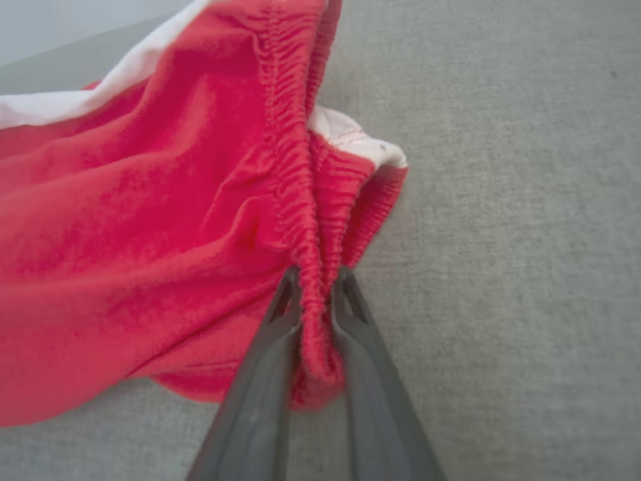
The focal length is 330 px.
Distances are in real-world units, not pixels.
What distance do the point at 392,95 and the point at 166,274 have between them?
10.8 cm

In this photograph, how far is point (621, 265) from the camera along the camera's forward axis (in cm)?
8.7

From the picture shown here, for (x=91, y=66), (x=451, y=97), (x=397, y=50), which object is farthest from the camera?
(x=91, y=66)

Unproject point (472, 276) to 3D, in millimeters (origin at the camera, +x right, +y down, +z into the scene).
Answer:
(44, 10, 93)

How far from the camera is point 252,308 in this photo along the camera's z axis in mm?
100

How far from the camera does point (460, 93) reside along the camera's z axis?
0.412ft

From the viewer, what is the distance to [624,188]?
96 mm

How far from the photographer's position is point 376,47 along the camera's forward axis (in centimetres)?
15.0

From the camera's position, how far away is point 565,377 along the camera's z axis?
7.8cm

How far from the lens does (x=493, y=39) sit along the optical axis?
0.139 meters

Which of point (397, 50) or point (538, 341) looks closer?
point (538, 341)

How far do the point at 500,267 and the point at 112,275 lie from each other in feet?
0.403

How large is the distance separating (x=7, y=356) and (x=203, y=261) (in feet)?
0.253

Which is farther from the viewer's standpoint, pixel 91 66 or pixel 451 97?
pixel 91 66

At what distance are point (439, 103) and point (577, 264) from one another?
0.075 metres

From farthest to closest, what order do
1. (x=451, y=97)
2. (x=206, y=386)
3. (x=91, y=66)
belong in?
(x=91, y=66) → (x=451, y=97) → (x=206, y=386)

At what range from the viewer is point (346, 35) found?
0.524ft

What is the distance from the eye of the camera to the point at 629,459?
0.227ft

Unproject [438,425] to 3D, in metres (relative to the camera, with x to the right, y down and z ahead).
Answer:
(0.029, 0.046, 0.080)

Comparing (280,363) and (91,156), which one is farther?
(91,156)

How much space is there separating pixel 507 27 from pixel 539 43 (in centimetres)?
1.7

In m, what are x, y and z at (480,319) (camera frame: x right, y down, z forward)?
(0.044, 0.022, 0.088)

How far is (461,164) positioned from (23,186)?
0.178m
